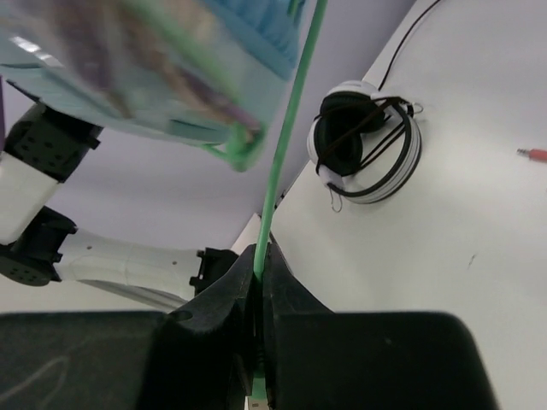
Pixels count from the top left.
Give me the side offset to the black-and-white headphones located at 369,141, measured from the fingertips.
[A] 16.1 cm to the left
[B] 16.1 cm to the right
[B]
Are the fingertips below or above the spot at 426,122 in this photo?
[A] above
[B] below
[B]
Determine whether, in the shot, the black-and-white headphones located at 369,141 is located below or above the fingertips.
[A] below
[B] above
[B]
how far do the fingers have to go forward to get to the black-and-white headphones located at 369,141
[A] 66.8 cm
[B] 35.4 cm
[B]
